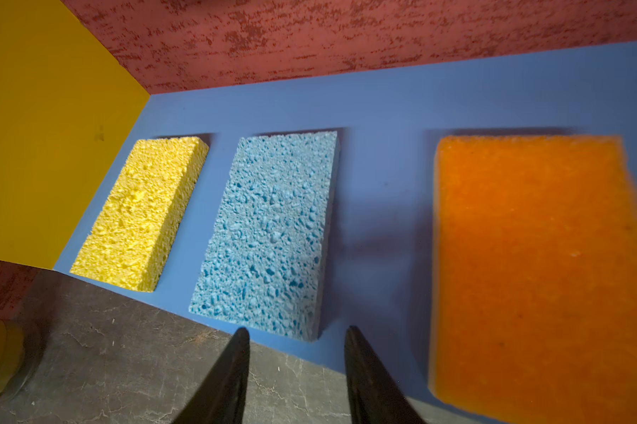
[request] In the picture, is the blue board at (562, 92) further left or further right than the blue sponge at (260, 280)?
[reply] right
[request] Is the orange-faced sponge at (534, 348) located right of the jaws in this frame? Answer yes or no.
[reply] Yes
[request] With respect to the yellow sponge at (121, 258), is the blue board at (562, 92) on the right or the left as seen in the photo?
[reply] right
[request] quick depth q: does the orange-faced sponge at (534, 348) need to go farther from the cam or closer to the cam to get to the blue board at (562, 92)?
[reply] farther
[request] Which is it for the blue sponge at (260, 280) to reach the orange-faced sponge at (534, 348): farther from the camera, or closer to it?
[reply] closer
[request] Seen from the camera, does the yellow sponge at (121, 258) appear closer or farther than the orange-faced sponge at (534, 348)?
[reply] farther
